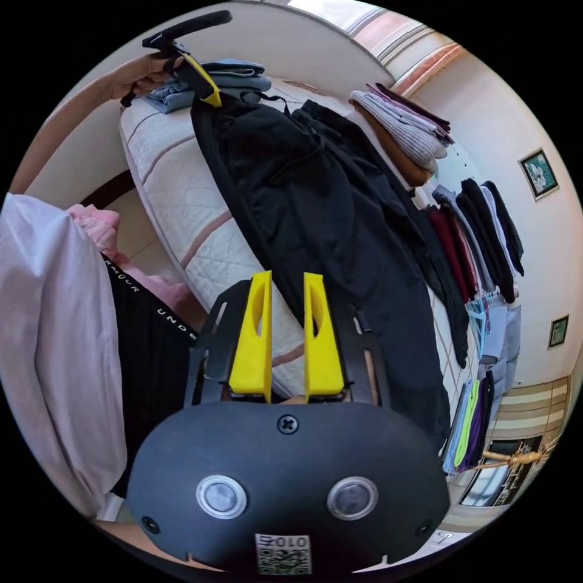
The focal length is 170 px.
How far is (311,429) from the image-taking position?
0.04m

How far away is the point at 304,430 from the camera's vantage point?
0.04 metres
